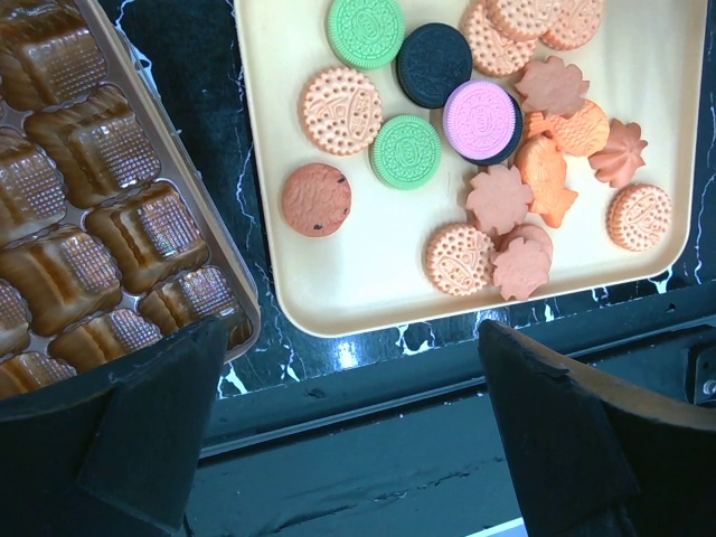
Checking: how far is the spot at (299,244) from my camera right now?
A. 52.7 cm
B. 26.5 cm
B
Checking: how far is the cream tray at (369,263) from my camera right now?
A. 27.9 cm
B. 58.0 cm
A
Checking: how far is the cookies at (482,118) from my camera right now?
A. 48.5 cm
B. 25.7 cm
B
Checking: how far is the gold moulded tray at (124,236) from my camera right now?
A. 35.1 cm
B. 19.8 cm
B
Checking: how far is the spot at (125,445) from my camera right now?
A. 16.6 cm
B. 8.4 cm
B
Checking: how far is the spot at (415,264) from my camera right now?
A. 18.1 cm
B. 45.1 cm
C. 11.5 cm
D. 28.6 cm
D
